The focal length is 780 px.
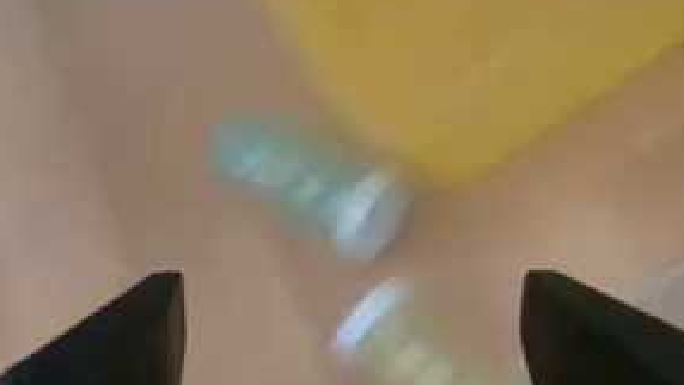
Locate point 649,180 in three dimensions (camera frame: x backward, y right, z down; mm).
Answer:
(-222, 86, -3)

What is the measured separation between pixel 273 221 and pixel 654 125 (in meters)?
0.117

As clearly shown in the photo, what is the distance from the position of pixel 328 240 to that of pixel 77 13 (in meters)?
0.150

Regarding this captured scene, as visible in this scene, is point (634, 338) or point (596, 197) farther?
point (596, 197)

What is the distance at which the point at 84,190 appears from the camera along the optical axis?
0.276 metres

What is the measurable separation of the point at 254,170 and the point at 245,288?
3.9 centimetres

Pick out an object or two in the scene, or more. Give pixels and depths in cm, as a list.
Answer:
- slim teal vial [304, 185]: 24.2 cm

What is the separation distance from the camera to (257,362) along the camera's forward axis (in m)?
0.236

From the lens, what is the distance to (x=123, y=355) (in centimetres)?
7.8

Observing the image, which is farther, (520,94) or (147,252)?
(147,252)

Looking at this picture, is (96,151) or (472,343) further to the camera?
(96,151)

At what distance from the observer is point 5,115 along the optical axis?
30.0 centimetres

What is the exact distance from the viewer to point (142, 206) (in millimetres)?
267

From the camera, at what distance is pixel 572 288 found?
4.04 inches

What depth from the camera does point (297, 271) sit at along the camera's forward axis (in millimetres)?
242

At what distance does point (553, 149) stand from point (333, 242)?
7.1cm

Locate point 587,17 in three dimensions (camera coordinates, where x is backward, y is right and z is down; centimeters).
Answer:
(-20.3, 6.3, -4.5)

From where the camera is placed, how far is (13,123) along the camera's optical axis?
0.297m
